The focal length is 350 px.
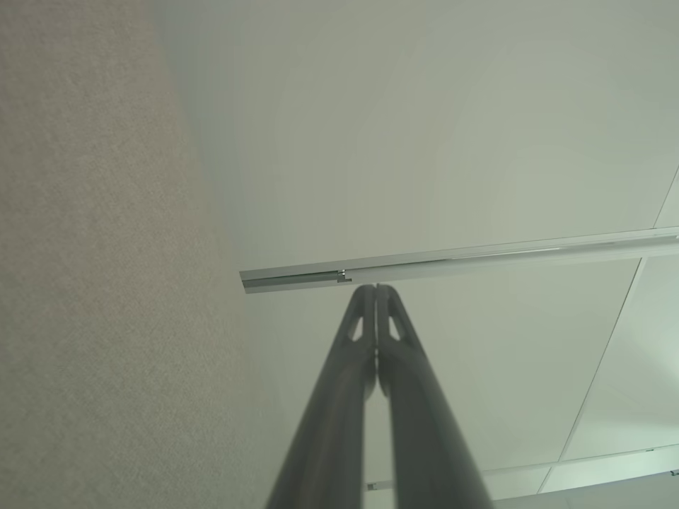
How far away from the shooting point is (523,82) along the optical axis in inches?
13.35

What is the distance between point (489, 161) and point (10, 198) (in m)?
0.390

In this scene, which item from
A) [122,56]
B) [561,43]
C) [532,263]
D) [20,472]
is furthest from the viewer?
[532,263]

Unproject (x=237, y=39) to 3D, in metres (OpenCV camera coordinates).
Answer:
(-0.121, -0.255, 0.418)

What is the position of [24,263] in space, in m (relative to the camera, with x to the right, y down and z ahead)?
(-0.138, 0.004, 0.164)

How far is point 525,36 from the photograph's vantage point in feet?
1.082

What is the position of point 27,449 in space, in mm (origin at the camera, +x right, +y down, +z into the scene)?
(-134, 84, 159)

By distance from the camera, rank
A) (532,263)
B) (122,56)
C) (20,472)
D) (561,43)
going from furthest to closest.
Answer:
(532,263), (561,43), (122,56), (20,472)

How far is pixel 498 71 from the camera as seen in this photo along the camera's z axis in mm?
347

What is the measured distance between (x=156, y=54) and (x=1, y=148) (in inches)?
6.89

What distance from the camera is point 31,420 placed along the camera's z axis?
162 millimetres

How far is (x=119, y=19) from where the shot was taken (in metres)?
0.243

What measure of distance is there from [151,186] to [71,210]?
0.079 m

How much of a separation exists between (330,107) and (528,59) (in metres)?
0.223

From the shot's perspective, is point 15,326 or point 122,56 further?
point 122,56

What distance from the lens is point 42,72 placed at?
0.178 metres

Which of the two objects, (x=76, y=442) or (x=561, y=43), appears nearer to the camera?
(x=76, y=442)

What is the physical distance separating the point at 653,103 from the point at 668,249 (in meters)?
0.229

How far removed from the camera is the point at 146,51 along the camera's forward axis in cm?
27.5

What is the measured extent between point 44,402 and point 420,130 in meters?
0.370

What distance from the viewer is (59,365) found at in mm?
177

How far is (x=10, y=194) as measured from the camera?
159 millimetres
